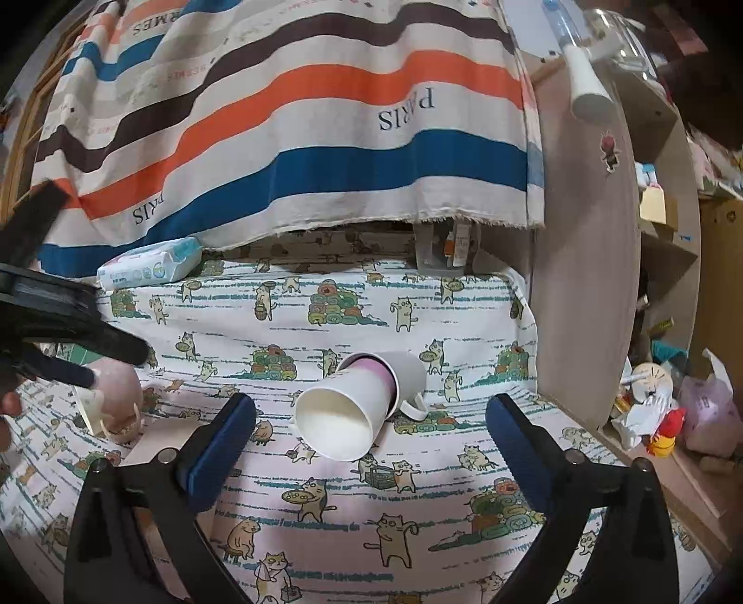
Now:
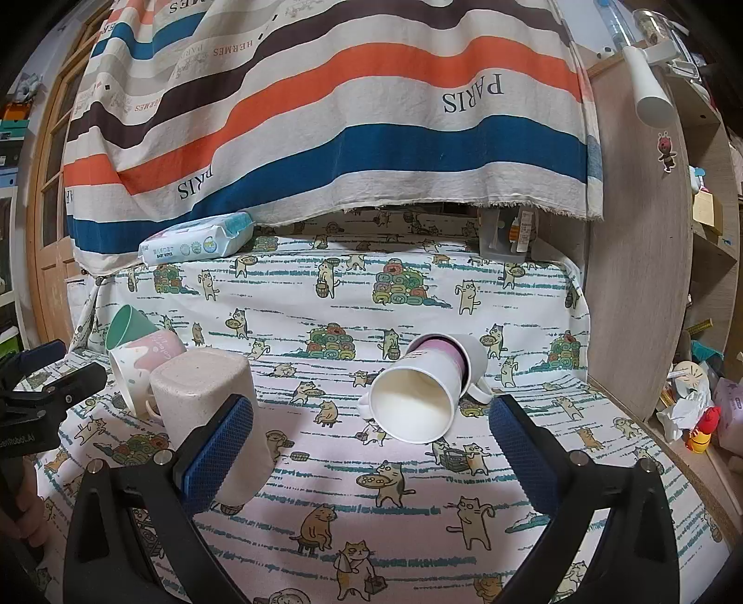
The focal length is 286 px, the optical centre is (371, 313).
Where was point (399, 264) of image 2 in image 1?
[332, 285]
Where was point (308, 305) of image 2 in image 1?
[249, 327]
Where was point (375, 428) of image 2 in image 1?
[305, 446]
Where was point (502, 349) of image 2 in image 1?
[443, 364]
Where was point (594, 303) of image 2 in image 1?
[541, 312]
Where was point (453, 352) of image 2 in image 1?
[381, 370]
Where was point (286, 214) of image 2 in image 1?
[229, 239]
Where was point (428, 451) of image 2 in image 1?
[354, 468]
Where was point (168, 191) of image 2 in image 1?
[124, 216]
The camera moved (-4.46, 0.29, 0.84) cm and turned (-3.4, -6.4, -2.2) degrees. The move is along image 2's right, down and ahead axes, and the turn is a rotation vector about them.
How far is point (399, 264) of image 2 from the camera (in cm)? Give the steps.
Same point in image 1: (332, 285)
Lens distortion: small
Without the rotation = (332, 285) rotated by (3.4, 6.4, 2.2) degrees = (365, 267)
Parallax in x = 365 - 399 = -34 px
Pixels from centre = 365 - 371 = -6 px
Depth = (focal length * move right - pixels from centre * move ahead) / parallax = (286 * (-4.46) - (-6) * 0.84) / (-34) = (-1275.56 - (-5.04)) / (-34) = -1270.52 / (-34) = 37.4 cm
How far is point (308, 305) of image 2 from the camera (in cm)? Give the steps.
Same point in image 1: (249, 327)
Lens distortion: too large to triangulate
Depth by eye ~ 39.6 cm
